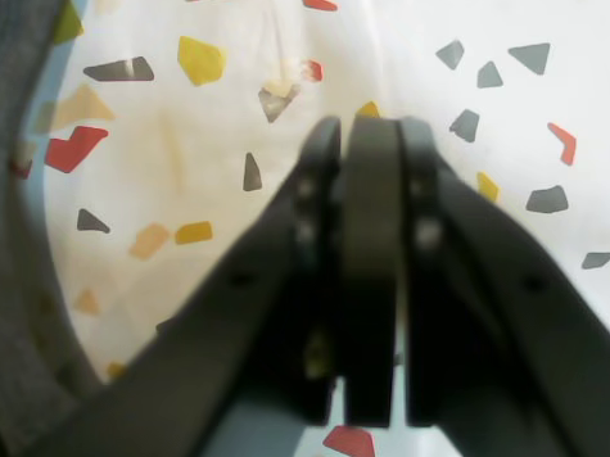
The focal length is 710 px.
What distance separates the point at <244, 381> from the camera? In metres, please. Answer: 0.072 meters
Is the point at <260, 277> less than 0.03 meters out from the lens? Write 1 for yes and 0 for no. Answer: 0
How far away does the point at <34, 387> sit from the point where this was shot? In metres, please. Answer: 0.178 meters
Looking at this photo, what's the depth of the point at <154, 226>? In metres, please. Answer: 0.187 meters
